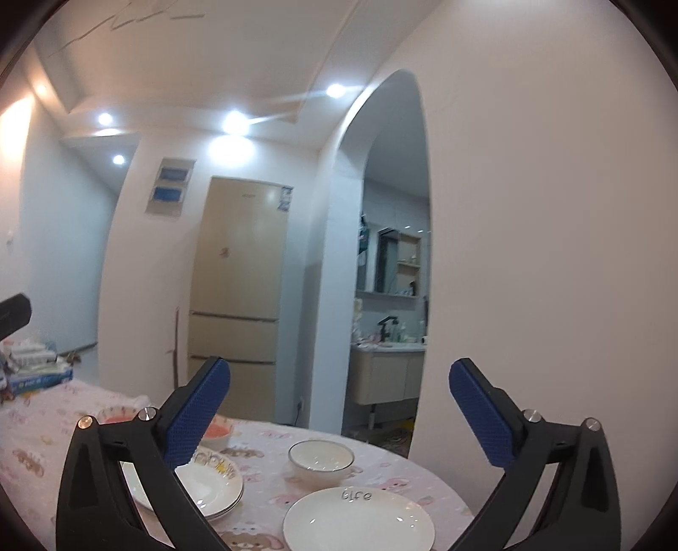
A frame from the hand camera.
Does the spot at (199, 246) appear deeper in the image than the spot at (462, 462)? True or false? Answer: true
I'd like the distance from the camera to the spot at (338, 271). A rough figure will do. Reply in plain English. Answer: It's about 5 feet away.
What's the camera depth reading for the spot at (349, 377)? A rough figure will do. Reply in plain English. Answer: Roughly 6 feet from the viewpoint.
Compute the depth of the spot at (362, 223) in camera coordinates. A rough figure will do. Reply in plain English. Answer: It's 6 feet away.
Say the depth of the spot at (232, 241). A rough figure will do. Reply in plain English. Answer: 4 feet.
How far is it from the spot at (293, 340) over to the spot at (362, 223)? A rough figure will do. Reply in plain English. Answer: I get 3 feet.
What's the distance to the spot at (293, 340) from the camera position? A rough figure will do. Reply in plain English. Answer: Depth: 6 feet.
If you measured straight from the spot at (462, 462) to the spot at (232, 241) with a ruler, what would you get? A rough figure will do. Reply in plain English. Answer: ~5 feet
